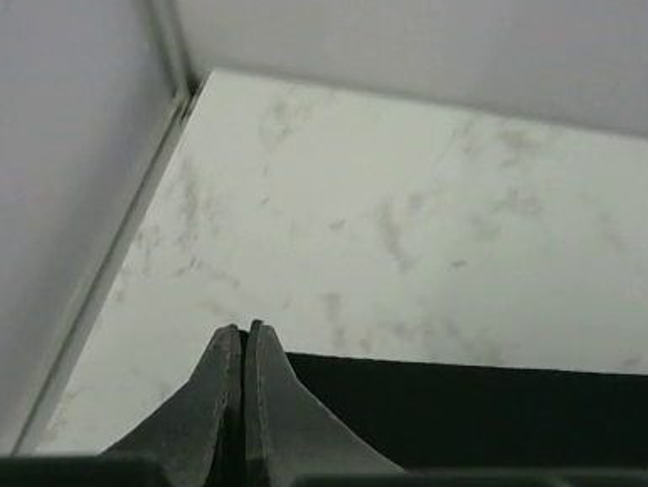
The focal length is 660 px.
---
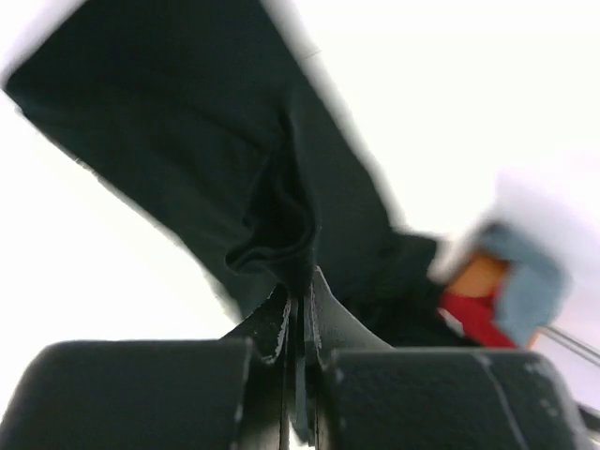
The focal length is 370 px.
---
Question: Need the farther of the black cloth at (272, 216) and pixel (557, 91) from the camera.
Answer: pixel (557, 91)

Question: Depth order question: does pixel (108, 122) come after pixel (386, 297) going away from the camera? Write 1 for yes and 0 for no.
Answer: 0

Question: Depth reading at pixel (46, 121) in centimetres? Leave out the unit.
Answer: 23.2

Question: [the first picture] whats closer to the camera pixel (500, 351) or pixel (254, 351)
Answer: pixel (254, 351)

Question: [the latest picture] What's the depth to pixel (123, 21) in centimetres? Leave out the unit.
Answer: 23.6

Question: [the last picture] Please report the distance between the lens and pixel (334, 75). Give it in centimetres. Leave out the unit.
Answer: 38.4

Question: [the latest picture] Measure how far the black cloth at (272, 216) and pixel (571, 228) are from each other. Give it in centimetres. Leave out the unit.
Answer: 66.1

